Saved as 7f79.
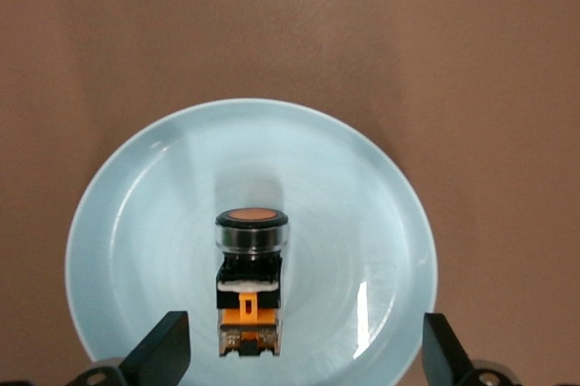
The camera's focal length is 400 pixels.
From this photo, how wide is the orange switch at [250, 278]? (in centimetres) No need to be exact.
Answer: 3 centimetres
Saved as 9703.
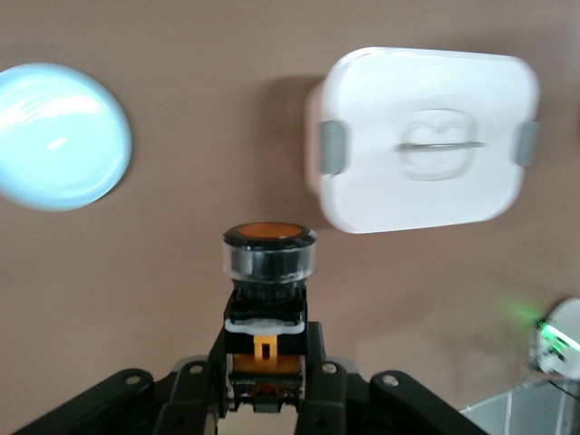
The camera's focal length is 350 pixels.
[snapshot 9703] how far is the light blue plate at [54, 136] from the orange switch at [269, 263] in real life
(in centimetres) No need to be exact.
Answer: 50 centimetres
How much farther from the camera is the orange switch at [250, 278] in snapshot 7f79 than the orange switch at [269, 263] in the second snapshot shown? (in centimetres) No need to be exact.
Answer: 6 centimetres
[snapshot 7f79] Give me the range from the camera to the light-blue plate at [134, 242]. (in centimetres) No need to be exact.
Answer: 21 centimetres
